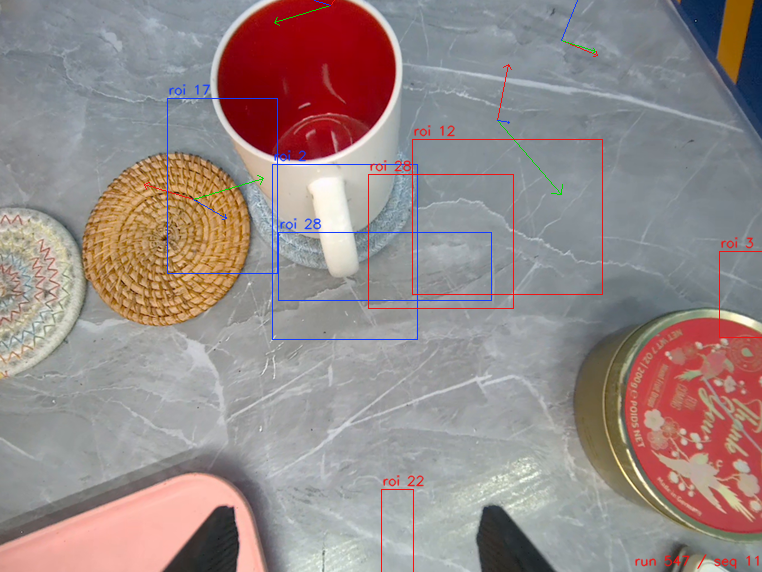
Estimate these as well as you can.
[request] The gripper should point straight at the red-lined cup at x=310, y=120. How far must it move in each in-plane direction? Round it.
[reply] left: 0.03 meters and up: 0.08 meters
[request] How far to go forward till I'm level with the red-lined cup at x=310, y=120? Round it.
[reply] 0.19 meters
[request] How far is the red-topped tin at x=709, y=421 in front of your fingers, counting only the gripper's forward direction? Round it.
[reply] 0.07 meters
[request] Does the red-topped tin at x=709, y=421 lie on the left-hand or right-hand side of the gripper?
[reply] right
